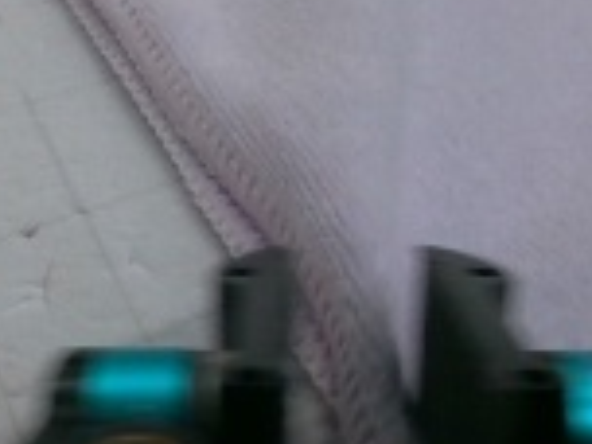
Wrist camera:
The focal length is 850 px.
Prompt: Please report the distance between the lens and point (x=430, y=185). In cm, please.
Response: 13.4cm

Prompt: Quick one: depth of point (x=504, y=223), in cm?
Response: 13.7cm

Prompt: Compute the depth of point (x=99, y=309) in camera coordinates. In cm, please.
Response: 11.7cm

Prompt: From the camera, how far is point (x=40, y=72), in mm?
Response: 143mm

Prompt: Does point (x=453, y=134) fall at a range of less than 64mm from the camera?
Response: no

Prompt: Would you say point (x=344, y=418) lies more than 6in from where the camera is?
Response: no

